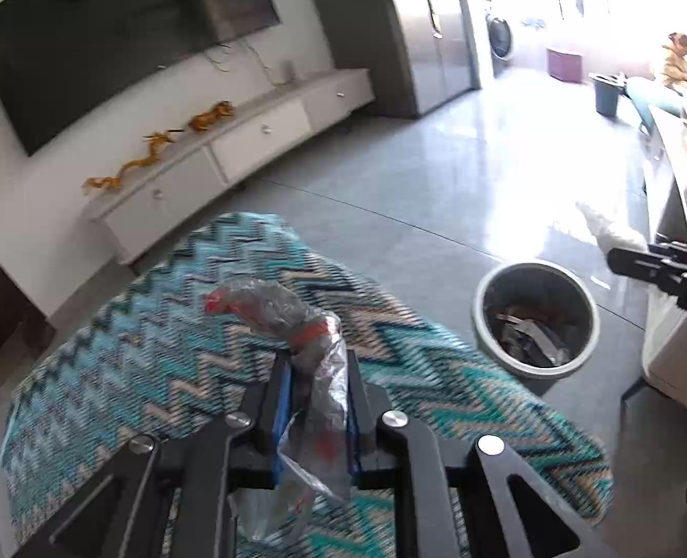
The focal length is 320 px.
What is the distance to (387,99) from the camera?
1.86m

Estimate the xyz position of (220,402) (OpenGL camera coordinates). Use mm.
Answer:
(-112, -115, -261)

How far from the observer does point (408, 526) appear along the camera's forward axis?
47 mm

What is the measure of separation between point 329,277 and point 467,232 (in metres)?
0.84

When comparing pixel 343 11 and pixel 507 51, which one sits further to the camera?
pixel 507 51

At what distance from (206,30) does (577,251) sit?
1958 mm

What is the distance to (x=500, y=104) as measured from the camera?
1.88 meters

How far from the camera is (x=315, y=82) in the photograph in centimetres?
162.5

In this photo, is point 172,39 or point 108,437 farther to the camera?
point 172,39

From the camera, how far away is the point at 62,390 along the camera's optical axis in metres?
0.30

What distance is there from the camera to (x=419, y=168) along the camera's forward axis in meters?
1.40

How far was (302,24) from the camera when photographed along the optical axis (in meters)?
1.58

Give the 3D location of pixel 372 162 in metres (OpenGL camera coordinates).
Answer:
(0.152, 0.588, -1.533)

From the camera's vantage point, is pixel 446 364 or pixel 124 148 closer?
pixel 446 364

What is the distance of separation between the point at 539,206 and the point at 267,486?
4.275 ft

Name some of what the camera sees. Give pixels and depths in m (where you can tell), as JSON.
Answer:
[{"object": "white TV cabinet", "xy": [238, 145], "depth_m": 1.402}, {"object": "bin", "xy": [535, 318], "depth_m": 0.565}, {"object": "zigzag rug", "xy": [155, 357], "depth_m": 0.317}, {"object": "person", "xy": [677, 60]}, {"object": "white table", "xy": [672, 218]}, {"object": "television", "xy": [114, 37]}]

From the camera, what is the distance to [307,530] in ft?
0.56

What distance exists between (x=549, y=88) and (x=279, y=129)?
2.56 m
